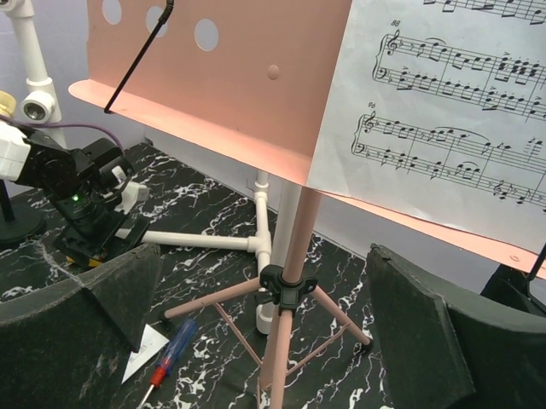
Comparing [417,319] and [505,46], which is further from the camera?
[505,46]

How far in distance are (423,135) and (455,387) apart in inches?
5.67

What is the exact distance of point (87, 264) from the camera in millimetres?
658

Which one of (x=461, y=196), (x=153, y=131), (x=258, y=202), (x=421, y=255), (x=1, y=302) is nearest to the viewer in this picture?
(x=461, y=196)

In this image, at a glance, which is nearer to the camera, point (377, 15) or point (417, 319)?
point (417, 319)

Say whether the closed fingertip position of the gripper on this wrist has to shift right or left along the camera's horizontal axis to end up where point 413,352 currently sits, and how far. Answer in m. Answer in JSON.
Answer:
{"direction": "right", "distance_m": 0.043}

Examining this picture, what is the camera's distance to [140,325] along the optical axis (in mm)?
130

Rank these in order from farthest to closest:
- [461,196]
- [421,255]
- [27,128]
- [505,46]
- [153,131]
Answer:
[153,131]
[421,255]
[27,128]
[461,196]
[505,46]

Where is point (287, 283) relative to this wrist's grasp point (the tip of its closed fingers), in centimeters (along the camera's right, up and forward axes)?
(2.0, -6.2, 23.1)

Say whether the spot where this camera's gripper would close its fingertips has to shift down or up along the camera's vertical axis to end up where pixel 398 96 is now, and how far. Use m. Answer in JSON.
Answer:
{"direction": "up", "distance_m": 0.075}

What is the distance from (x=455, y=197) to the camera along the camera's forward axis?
0.196 metres

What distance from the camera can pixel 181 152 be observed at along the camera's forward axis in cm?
102.8

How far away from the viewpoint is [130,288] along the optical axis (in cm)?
12.1

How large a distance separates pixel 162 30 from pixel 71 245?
18.38 inches

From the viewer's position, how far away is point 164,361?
556mm

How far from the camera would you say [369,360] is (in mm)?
621

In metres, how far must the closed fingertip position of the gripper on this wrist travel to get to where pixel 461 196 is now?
0.118

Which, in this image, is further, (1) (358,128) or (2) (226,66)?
(2) (226,66)

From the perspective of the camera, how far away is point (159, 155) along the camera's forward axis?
3.390 ft

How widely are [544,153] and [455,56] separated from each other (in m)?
0.064

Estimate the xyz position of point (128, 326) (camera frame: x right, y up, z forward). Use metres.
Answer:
(-0.047, -0.039, 0.119)

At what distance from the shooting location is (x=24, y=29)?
1.632ft

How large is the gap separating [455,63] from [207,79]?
158 mm

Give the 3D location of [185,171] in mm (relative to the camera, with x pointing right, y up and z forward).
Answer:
(-233, 87, 990)

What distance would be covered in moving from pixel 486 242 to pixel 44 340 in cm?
20.1

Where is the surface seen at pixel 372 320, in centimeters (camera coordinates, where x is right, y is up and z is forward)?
(18.7, -21.9, 68.8)

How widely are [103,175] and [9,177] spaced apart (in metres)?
0.120
